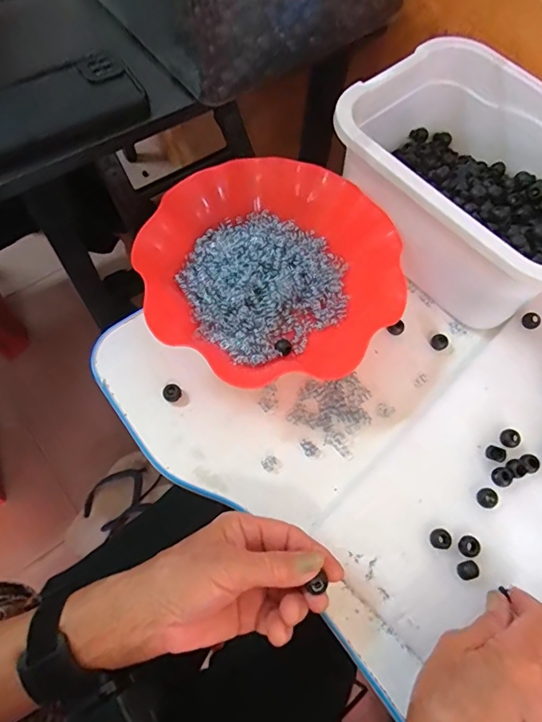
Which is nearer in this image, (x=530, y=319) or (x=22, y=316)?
(x=530, y=319)

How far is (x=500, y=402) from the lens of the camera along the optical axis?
1.353 feet

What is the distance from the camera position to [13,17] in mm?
464

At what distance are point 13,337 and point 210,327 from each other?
858 mm

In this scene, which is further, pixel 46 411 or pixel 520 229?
pixel 46 411

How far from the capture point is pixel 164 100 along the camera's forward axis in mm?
426

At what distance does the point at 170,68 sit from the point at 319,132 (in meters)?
0.225

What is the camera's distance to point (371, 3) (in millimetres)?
443

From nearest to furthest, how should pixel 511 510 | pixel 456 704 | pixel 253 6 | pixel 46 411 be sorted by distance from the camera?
pixel 456 704 < pixel 511 510 < pixel 253 6 < pixel 46 411

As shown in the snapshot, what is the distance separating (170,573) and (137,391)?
0.168 metres

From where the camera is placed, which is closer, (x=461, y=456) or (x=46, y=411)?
(x=461, y=456)

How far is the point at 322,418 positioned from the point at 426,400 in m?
0.097

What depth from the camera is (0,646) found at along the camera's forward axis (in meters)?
0.293

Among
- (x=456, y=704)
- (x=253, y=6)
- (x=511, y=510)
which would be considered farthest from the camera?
(x=253, y=6)

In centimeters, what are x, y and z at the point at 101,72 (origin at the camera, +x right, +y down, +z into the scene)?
(-14.9, -25.4, 41.1)

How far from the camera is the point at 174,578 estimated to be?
0.292 m

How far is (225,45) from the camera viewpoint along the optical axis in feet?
1.373

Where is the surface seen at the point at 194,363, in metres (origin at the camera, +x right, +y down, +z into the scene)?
(-0.069, 0.003, 0.418)

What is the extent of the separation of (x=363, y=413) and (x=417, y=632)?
17.1cm

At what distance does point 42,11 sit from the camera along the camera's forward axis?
46.8cm

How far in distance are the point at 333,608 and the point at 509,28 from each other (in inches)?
21.35

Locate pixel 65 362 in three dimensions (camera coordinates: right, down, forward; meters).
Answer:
(-0.487, 0.005, 1.104)

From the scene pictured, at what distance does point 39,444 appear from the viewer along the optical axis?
1.054 meters
